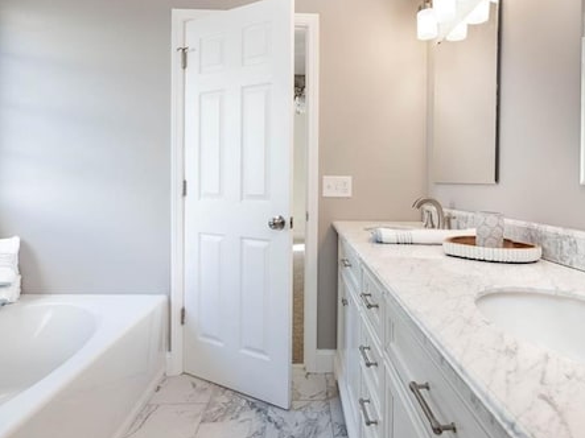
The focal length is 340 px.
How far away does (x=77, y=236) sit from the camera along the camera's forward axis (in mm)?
2107

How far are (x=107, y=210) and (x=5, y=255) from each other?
541 millimetres

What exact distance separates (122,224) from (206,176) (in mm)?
610

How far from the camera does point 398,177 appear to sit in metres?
2.02

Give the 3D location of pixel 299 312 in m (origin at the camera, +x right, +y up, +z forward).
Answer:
(0.07, -0.78, 2.91)

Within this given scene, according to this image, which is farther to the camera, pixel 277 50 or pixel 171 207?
pixel 171 207

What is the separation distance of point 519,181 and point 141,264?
1.98 m

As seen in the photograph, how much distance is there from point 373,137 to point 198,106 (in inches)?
40.0

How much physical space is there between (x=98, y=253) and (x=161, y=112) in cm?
91

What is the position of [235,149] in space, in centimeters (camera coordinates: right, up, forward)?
(-29, 37, 182)

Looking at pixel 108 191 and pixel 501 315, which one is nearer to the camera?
pixel 501 315

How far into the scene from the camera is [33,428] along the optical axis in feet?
3.49

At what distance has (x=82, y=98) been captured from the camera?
6.70 feet

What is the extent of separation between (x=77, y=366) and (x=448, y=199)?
1.78m

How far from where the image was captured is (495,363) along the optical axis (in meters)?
0.42

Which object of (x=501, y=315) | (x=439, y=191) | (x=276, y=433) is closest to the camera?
(x=501, y=315)

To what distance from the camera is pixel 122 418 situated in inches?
62.6

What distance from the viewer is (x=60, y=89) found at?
2045 mm

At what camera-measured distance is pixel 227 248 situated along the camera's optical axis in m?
1.89

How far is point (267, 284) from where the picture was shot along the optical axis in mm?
1780

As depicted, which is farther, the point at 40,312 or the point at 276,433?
the point at 40,312

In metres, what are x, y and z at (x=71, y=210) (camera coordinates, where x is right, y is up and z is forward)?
(-1.28, 0.06, 2.10)

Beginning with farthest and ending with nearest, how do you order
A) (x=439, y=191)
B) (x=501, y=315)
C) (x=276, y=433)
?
(x=439, y=191), (x=276, y=433), (x=501, y=315)
